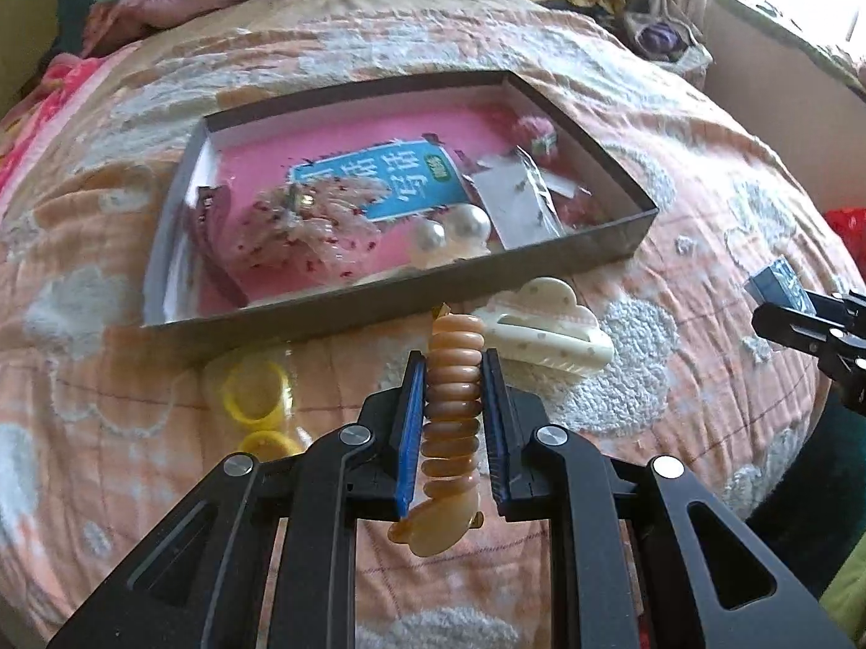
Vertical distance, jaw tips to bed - 2.1 inches
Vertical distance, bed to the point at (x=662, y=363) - 0.0 inches
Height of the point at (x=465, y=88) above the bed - 0.8 inches
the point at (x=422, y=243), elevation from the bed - 1.3 inches
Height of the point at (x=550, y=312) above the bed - 0.8 inches
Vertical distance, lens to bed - 7.0 inches
